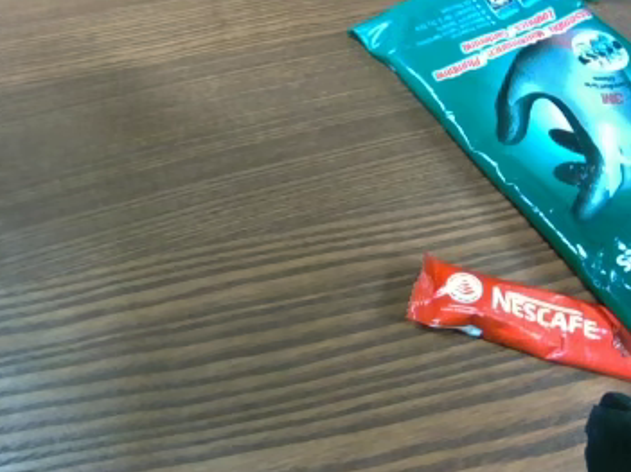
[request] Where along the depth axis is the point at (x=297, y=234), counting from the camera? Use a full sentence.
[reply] The distance from the camera to the point at (x=297, y=234) is 272 millimetres.
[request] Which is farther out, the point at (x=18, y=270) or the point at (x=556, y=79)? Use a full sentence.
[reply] Checking the point at (x=18, y=270) against the point at (x=556, y=79), the farther from the camera turns out to be the point at (x=556, y=79).
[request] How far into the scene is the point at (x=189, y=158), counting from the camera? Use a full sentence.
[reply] The photo places the point at (x=189, y=158) at a depth of 289 millimetres.
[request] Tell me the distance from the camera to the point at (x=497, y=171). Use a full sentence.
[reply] The point at (x=497, y=171) sits 287 millimetres from the camera.
